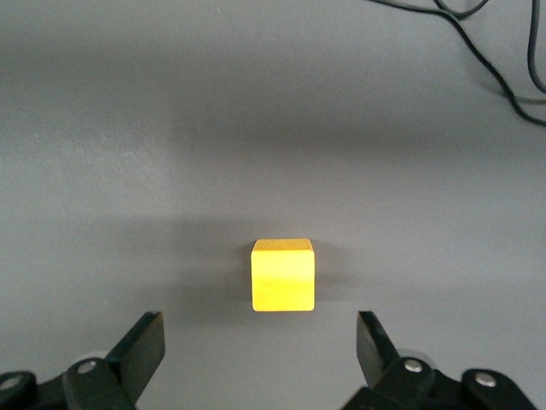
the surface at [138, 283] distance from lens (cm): 31.6
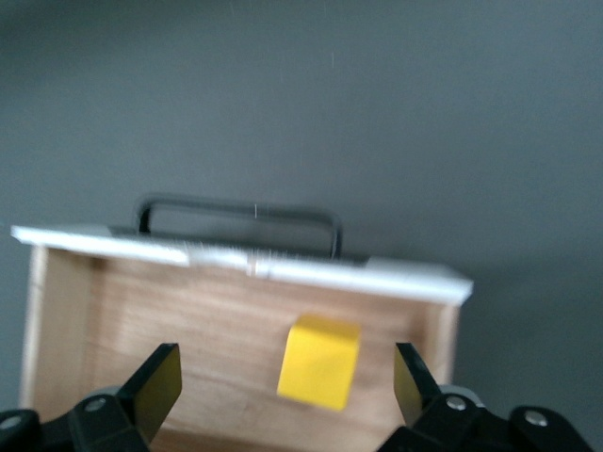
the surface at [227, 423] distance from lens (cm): 33.8
